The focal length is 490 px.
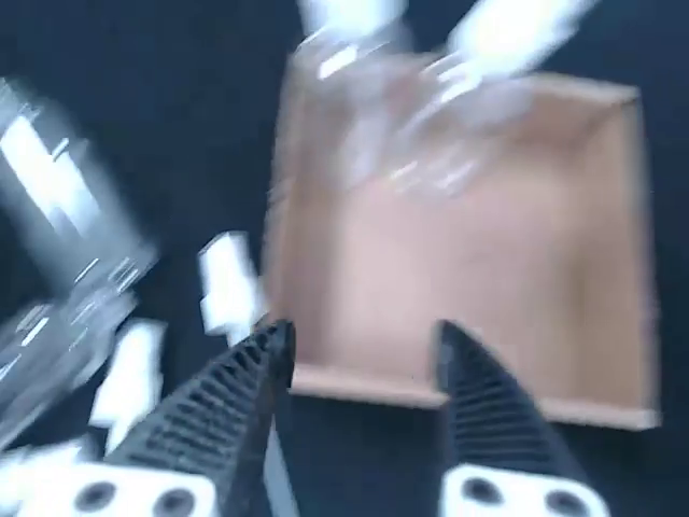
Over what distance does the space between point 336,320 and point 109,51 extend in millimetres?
179

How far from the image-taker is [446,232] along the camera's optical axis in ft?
0.833

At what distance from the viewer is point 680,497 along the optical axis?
23.9 cm

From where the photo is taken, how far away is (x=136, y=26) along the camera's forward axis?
0.253m

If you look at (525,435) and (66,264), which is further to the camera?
(66,264)

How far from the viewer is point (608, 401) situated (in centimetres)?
21.2

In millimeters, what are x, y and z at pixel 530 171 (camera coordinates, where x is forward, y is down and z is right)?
(261, -43, 102)

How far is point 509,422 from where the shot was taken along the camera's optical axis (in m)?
0.092

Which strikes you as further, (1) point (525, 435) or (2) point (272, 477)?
(2) point (272, 477)

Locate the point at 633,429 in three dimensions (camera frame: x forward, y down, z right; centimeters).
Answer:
(24.2, 8.7, 14.6)

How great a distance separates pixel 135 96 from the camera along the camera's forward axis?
9.70 inches

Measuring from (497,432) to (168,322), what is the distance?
18.1 centimetres

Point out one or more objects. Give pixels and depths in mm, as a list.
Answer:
- cardboard box (464, 270): 250 mm

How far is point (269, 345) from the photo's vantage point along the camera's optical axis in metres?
0.115

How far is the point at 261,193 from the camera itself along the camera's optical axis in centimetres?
24.6

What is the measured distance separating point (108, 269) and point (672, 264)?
0.288 meters

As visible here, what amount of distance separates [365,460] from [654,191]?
21.0cm
